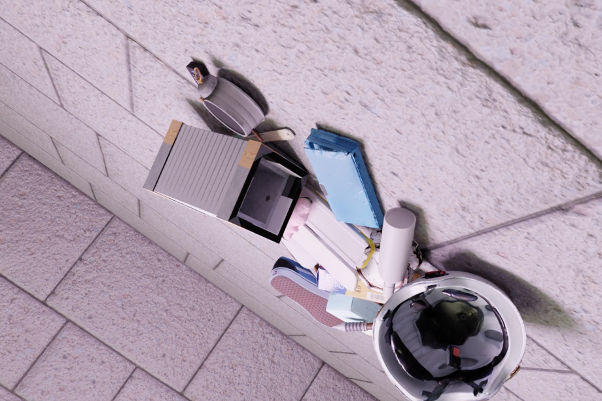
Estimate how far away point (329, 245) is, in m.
1.132
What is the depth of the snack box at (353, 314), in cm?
134.7
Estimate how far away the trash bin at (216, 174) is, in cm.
111.9
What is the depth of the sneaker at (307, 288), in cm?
141.9
